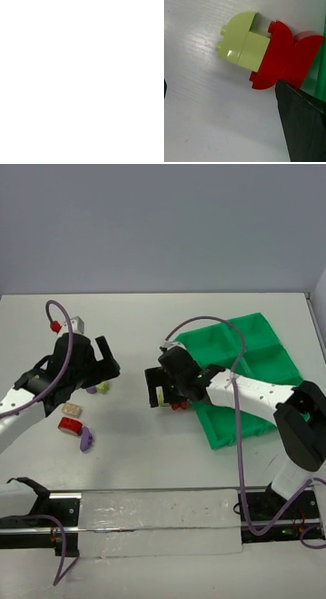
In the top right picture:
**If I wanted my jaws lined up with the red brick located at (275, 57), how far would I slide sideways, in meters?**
right by 0.046 m

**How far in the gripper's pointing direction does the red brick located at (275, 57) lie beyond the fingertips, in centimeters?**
2.3 cm

